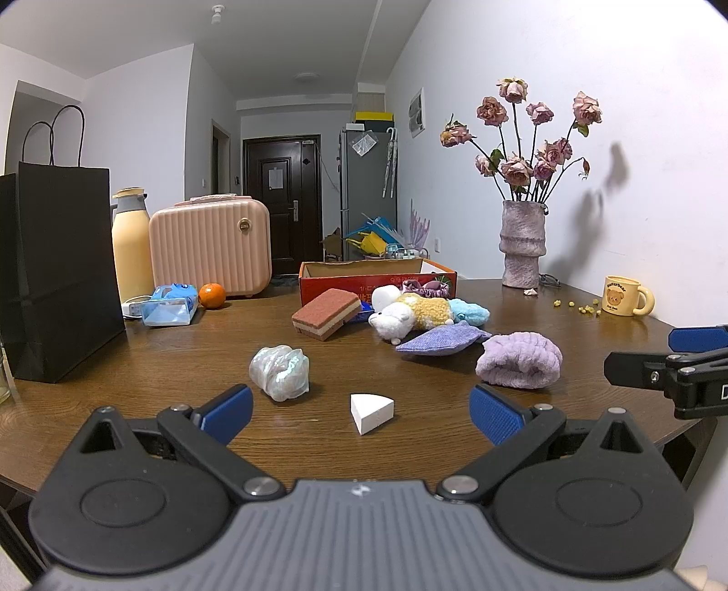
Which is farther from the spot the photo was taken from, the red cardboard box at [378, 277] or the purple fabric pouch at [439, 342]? The red cardboard box.
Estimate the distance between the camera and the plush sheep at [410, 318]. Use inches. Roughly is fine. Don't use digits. Twenty-one inches.
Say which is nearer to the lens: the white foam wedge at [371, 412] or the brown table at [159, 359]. The white foam wedge.
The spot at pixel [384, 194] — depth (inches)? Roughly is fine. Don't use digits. One hundred thirty-one inches.
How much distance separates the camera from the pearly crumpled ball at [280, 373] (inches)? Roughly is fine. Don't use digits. Fourteen inches.
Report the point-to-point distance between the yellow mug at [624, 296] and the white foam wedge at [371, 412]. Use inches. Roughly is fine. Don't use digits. Twenty-six inches.
